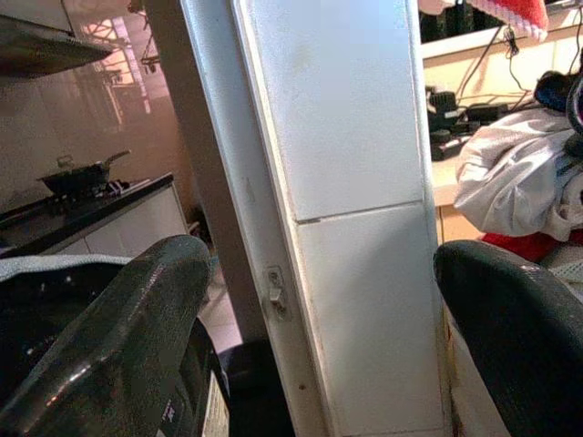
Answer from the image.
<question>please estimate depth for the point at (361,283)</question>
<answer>Its depth is about 14.9 inches.</answer>
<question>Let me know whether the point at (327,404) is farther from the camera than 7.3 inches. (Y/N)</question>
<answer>Y</answer>
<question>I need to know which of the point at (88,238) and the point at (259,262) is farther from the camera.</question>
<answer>That's the point at (88,238).</answer>
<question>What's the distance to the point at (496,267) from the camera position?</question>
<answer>It's 3.1 inches away.</answer>
